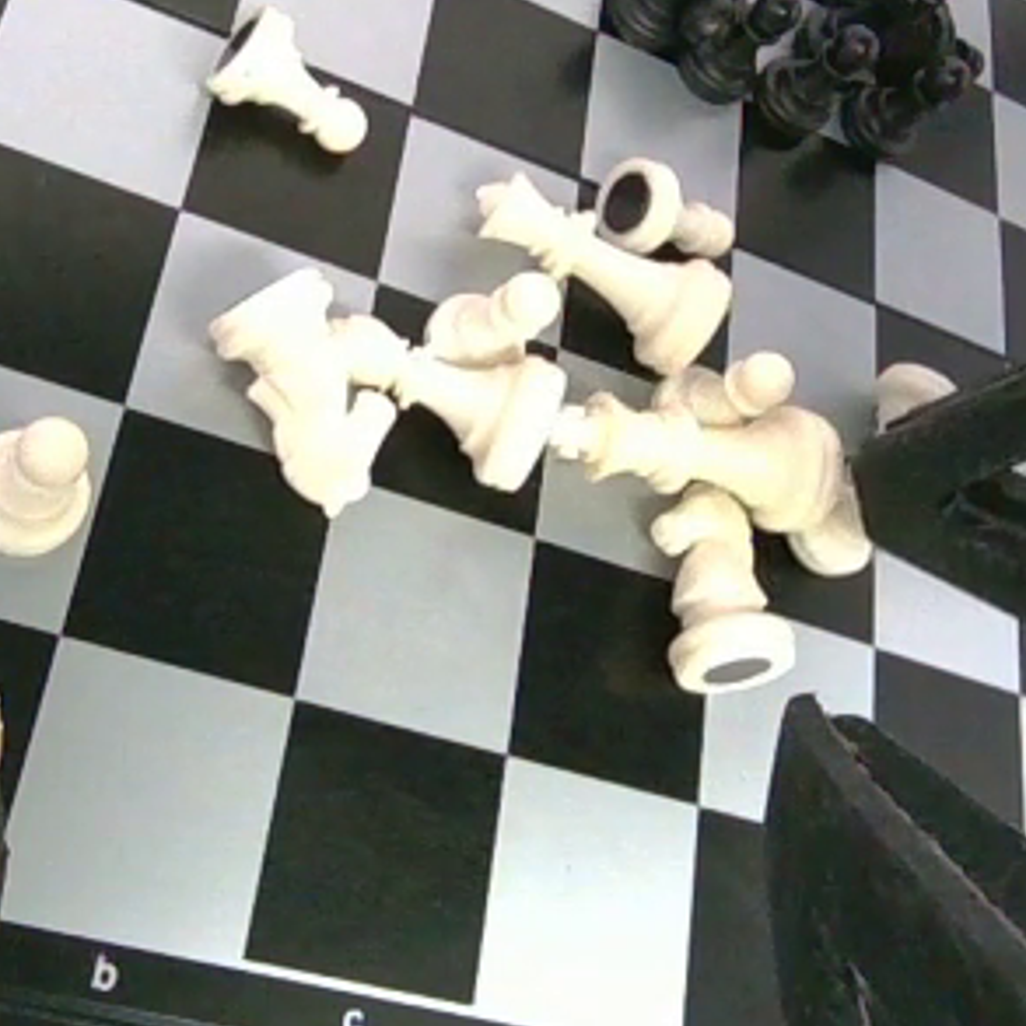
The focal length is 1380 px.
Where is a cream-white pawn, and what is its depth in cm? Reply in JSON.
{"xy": [260, 68], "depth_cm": 20.1}
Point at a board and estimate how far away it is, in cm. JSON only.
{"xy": [386, 845], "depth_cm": 17.6}
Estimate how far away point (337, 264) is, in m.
0.21
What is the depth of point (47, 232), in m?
0.19
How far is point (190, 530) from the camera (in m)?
0.18
